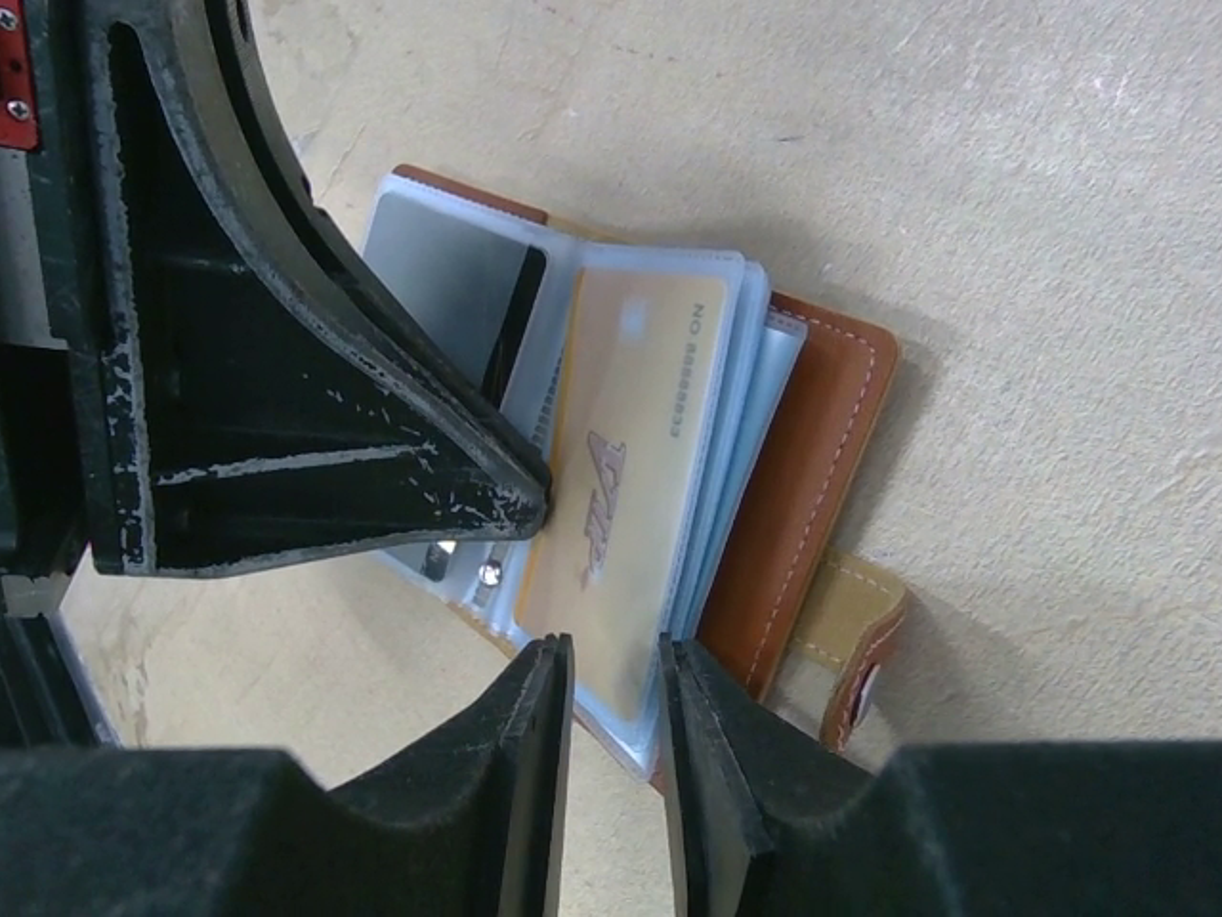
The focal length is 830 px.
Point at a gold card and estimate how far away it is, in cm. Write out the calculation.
Location: (648, 316)
Endpoints: (583, 683), (658, 273)
Size in the image = sqrt((658 - 583)^2 + (683 - 273)^2) = 417 px
Real size ≈ 8.5 cm
Distance = focal length * real size / size in the image = 830 * 8.5 / 417 = 16.9 cm
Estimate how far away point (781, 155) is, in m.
0.168
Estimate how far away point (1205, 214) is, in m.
0.124
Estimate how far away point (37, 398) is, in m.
0.128
